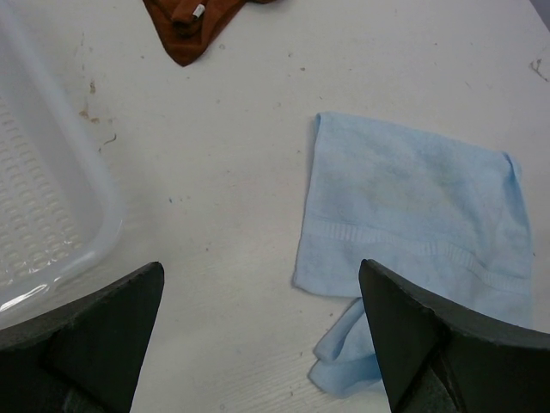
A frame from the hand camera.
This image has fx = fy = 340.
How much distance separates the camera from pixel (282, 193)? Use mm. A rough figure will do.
Approximately 379 millimetres.
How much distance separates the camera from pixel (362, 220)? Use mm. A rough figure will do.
Approximately 393 millimetres.
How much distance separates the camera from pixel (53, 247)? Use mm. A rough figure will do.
Approximately 302 millimetres.
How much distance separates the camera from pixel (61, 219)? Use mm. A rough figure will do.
Approximately 310 millimetres.
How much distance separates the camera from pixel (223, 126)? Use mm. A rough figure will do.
Approximately 387 millimetres.
